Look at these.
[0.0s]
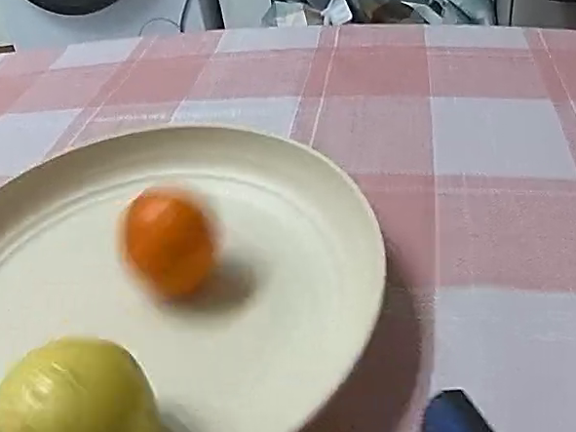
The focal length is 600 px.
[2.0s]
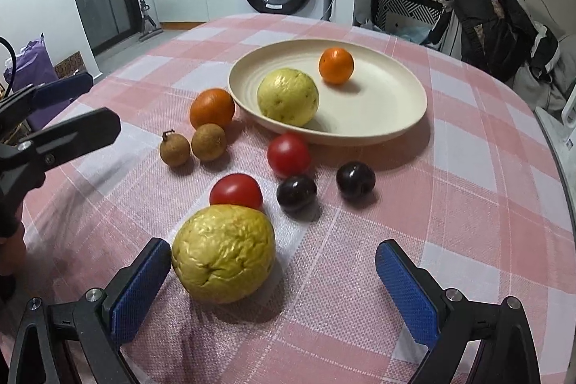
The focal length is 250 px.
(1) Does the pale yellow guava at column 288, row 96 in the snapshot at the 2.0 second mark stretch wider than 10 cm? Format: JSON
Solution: {"answer": false}
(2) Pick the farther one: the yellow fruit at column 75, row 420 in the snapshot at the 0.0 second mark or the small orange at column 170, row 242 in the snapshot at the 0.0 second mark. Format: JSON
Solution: {"answer": "small orange"}
